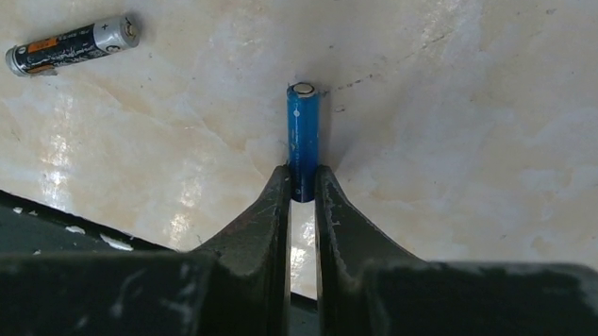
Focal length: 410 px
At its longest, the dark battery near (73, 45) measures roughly 4 centimeters.
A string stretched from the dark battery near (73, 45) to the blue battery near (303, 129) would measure 7 centimeters.
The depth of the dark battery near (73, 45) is 12 centimeters.
